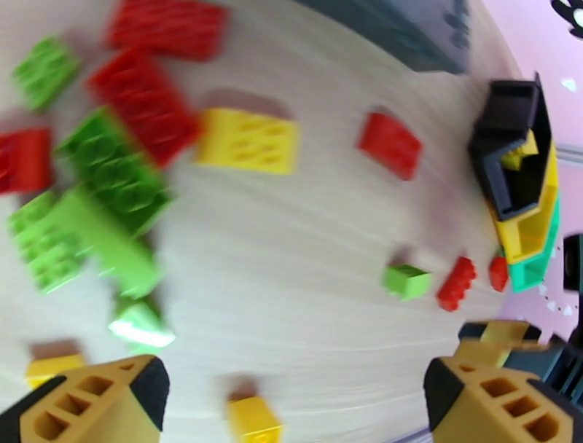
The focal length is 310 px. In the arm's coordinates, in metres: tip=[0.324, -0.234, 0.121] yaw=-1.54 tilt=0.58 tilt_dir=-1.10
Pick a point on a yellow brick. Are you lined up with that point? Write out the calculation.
Yellow brick: pixel (240, 139)
Going straight down, the gripper lands at: (203, 268)
Gap right in the picture ~ 0.019 m
Gap up in the picture ~ 0.076 m
Picture right, in the arm's axes = (cos(yaw), sin(yaw)) = (cos(-1.54), sin(-1.54)) = (0.031, -1.000)
Picture up, in the arm's axes = (-sin(yaw), cos(yaw)) = (1.000, 0.031)
Move = gap right * picture right + gap up * picture up = 0.019 * (0.031, -1.000) + 0.076 * (1.000, 0.031) = (0.077, -0.017) m
New position = tip + move = (0.324, -0.234) + (0.077, -0.017) = (0.401, -0.251) m
Length of the move = sqrt(0.077**2 + (-0.017)**2) = 0.079 m
Lined up (within 0.02 m)? 0.079 >= 0.02, so no
